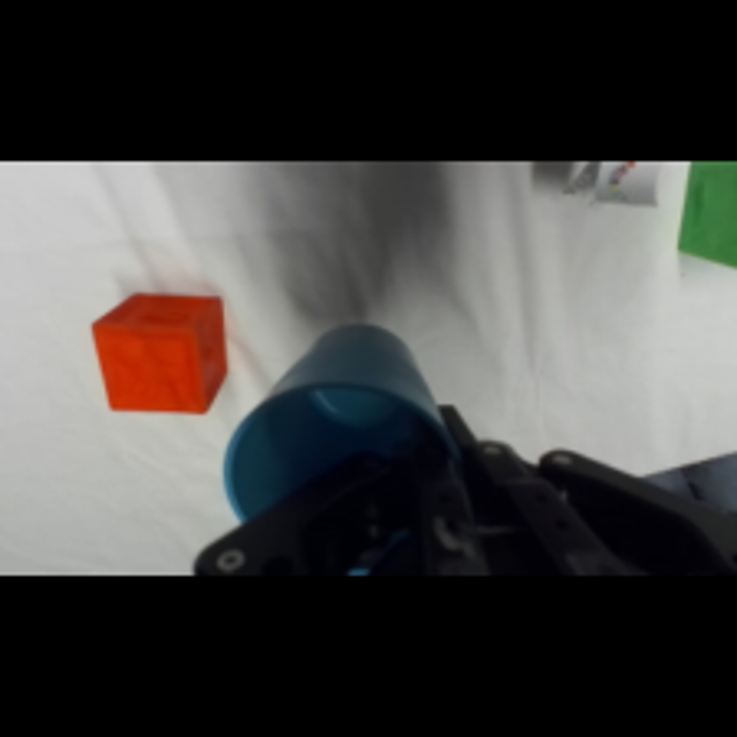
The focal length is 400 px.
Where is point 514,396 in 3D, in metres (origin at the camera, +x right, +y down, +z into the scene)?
(0.110, 0.017, 0.302)

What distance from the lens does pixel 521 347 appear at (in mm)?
284

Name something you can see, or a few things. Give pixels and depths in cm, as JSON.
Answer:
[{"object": "blue cup", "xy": [330, 432], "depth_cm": 18.9}, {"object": "white table", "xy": [495, 297], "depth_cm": 26.7}, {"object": "red-orange cube", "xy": [159, 353], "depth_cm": 22.2}]

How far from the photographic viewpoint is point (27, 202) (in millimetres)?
230

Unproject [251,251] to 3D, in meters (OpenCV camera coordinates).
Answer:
(-0.073, -0.076, 0.247)

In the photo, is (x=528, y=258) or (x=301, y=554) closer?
(x=301, y=554)

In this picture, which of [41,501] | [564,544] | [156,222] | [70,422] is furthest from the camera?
[41,501]

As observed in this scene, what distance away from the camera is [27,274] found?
24.7 centimetres

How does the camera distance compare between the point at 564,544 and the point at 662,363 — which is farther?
the point at 662,363

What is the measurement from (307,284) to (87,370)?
6.60 inches

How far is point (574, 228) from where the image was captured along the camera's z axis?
25.0cm

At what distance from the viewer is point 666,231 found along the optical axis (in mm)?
254

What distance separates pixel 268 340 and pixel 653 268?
26.2 cm

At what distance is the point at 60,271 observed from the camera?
0.812 feet

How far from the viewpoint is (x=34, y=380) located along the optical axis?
0.914 feet

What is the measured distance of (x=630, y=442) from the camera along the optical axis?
0.326 metres

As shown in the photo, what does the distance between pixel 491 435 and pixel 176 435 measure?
24.6 cm

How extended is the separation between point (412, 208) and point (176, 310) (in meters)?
0.155
